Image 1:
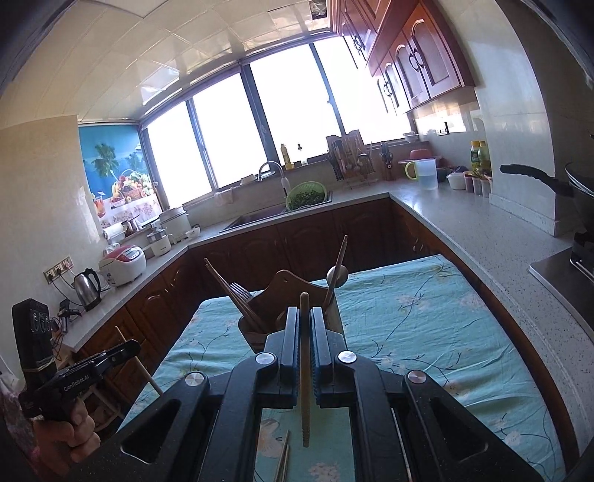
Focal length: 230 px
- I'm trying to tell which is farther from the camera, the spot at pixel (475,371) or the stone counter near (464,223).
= stone counter near (464,223)
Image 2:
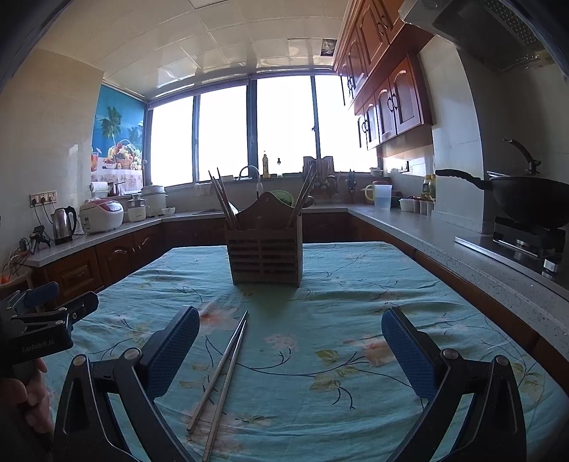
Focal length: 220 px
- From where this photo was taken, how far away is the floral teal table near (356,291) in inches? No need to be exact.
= 14
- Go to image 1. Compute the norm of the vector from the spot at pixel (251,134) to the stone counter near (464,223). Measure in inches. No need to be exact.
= 79
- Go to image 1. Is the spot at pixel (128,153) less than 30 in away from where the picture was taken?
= No
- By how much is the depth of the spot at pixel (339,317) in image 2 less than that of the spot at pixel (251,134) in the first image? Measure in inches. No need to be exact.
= 65
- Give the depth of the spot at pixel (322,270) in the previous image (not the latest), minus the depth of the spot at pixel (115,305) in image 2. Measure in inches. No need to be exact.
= 44
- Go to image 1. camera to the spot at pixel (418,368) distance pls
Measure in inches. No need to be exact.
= 11
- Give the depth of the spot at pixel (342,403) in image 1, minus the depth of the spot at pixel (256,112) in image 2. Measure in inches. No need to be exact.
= -79
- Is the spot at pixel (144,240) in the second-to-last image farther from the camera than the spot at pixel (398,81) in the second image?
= Yes
